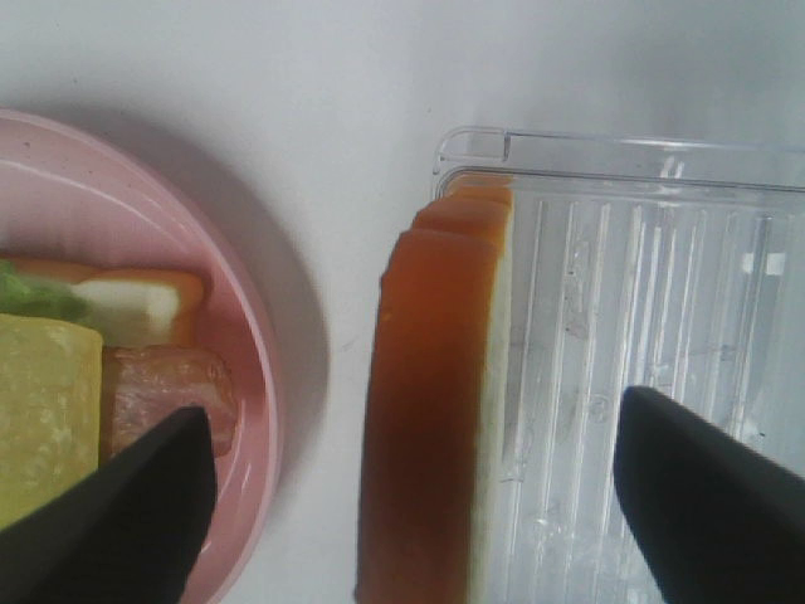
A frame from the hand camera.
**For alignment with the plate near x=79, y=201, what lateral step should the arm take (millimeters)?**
119 mm left

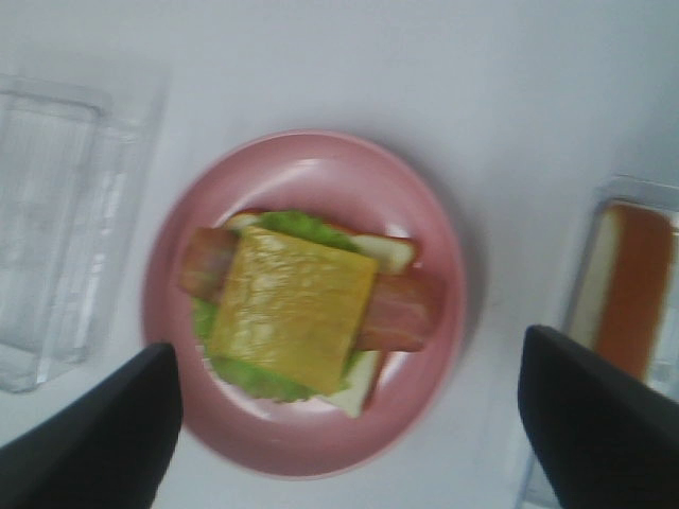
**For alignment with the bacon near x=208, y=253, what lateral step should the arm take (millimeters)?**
77 mm left

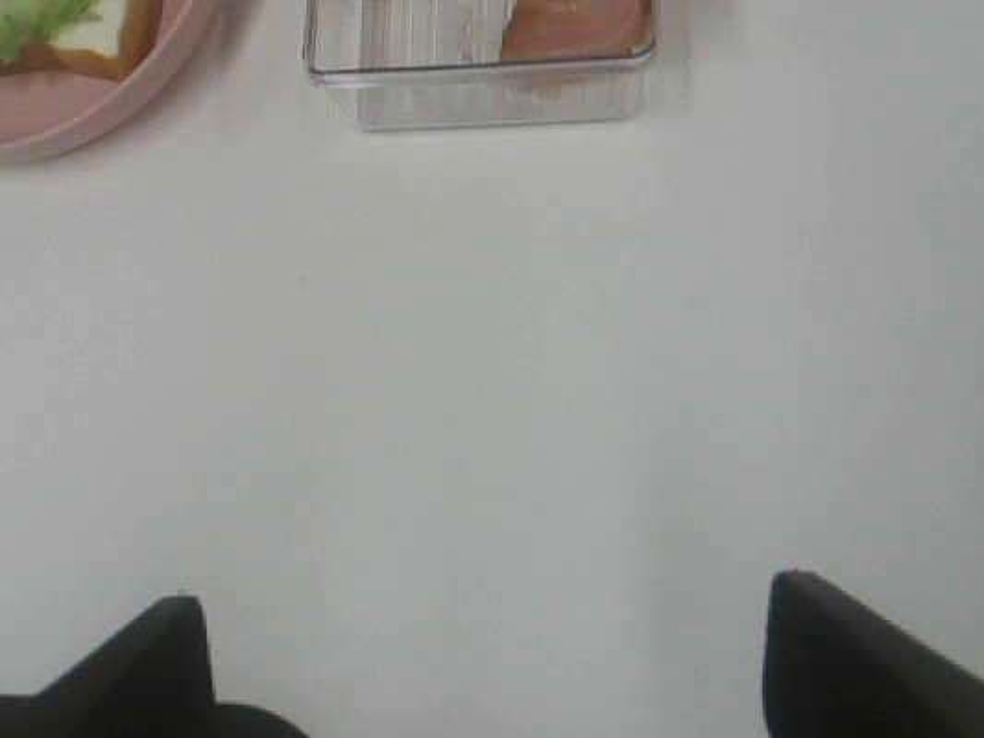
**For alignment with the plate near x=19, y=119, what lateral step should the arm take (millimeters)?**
189 mm left

